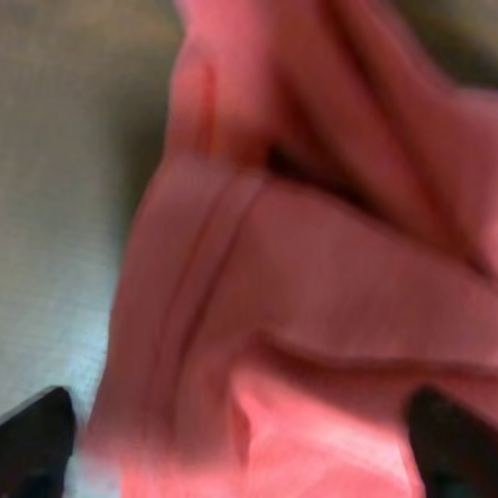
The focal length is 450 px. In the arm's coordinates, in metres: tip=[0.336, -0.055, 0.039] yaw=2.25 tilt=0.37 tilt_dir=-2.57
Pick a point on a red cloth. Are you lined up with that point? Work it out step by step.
Red cloth: at (447, 253)
Going straight down, the gripper lands at: (233, 340)
Error right in the image ~ 0.062 m
Error up in the image ~ 0.029 m
Image right, in the arm's axes = (cos(yaw), sin(yaw)) = (cos(2.25), sin(2.25)) = (-0.628, 0.778)
Image up, in the arm's axes = (-sin(yaw), cos(yaw)) = (-0.778, -0.628)
Move = error right * image right + error up * image up = 0.062 * (-0.628, 0.778) + 0.029 * (-0.778, -0.628) = (-0.061, 0.030) m
Target = tip + move = (0.336, -0.055) + (-0.061, 0.030) = (0.275, -0.025) m
Distance to move = sqrt((-0.061)**2 + 0.030**2) = 0.068 m
Lined up (within 0.02 m)? 0.068 >= 0.02, so no
